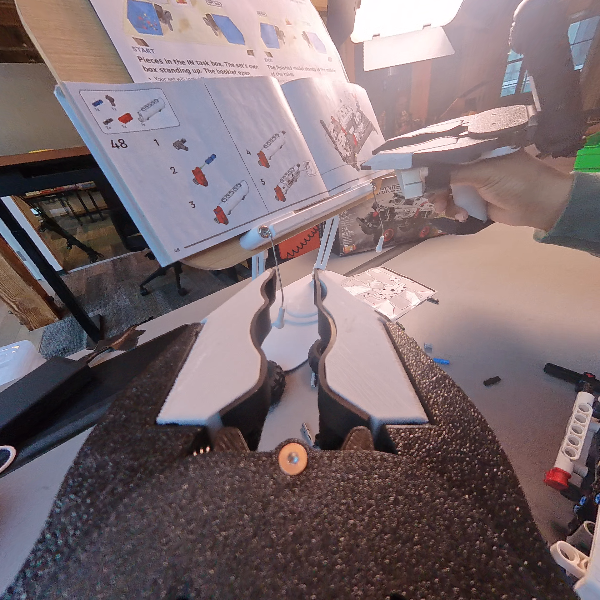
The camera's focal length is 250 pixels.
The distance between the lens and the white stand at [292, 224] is 9.4 inches.
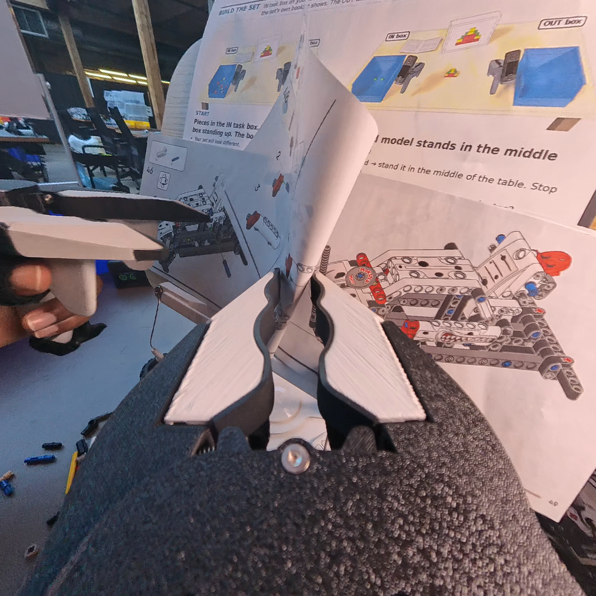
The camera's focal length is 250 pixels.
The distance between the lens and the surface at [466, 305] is 4.8 inches.
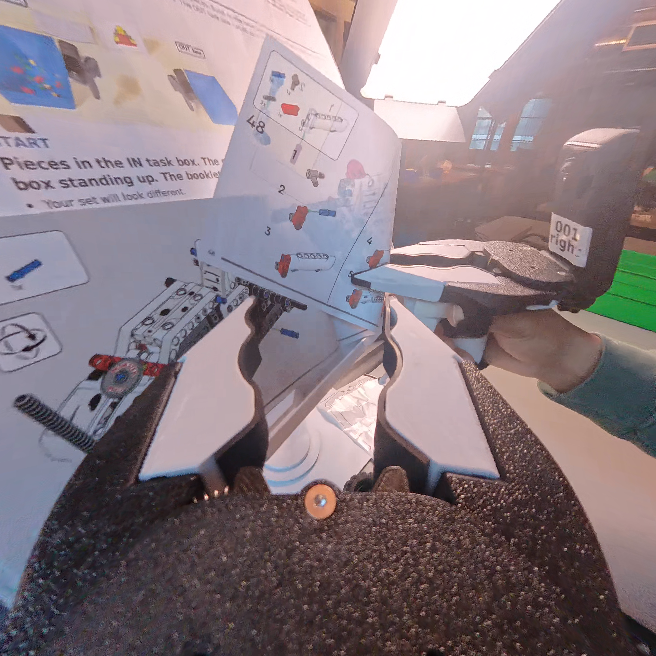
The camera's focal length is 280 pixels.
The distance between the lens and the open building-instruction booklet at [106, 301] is 4.4 inches.
